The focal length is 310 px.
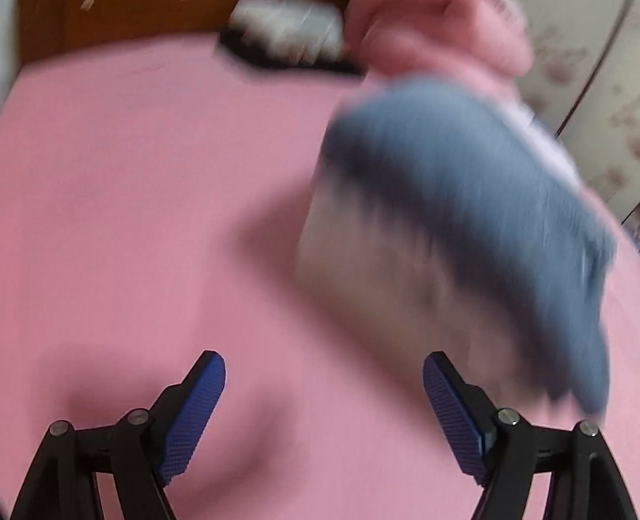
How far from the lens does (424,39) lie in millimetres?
750

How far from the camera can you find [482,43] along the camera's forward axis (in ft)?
2.251

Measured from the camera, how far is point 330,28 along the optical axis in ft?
2.465

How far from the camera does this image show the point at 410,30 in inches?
29.92

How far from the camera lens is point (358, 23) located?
0.867 meters

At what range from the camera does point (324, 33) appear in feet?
2.402

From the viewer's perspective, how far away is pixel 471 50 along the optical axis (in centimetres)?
71.2

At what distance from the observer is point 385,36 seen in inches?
31.38
